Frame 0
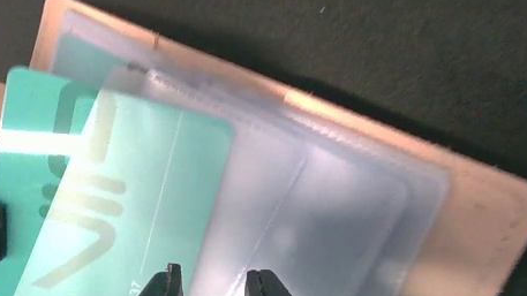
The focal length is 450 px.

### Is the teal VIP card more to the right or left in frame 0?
left

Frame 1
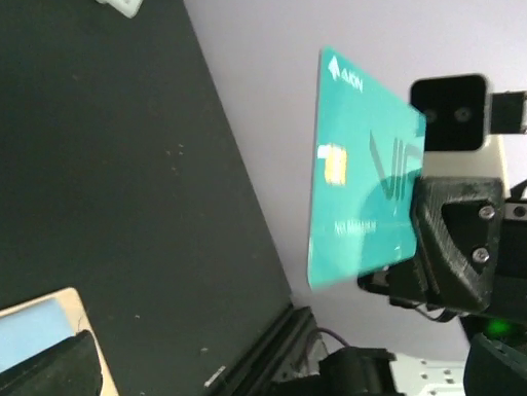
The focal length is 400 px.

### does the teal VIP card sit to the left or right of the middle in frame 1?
right

